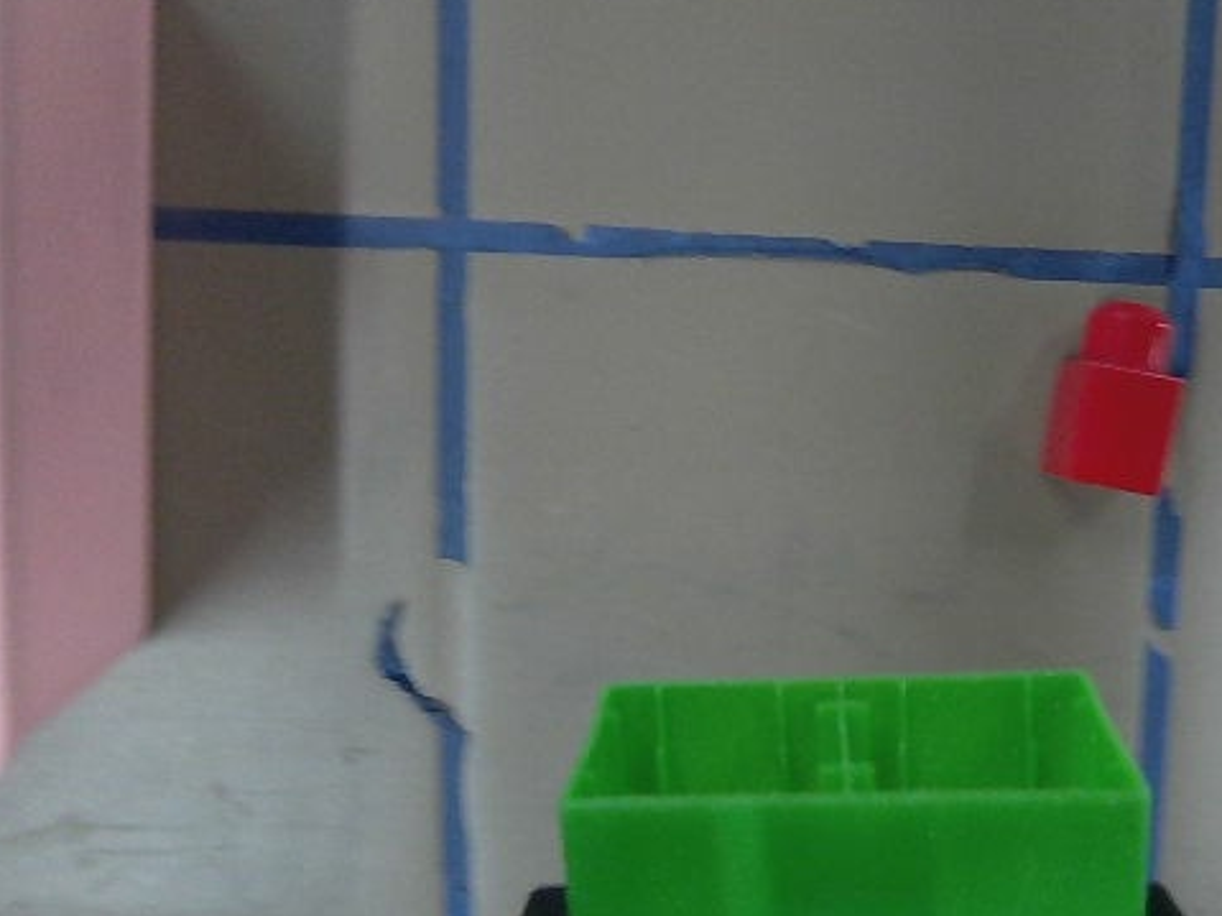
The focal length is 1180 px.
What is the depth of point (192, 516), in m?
0.382
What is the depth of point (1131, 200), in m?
0.385
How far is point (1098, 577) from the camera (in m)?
0.402
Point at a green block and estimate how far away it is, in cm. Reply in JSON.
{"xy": [840, 881], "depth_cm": 12.9}
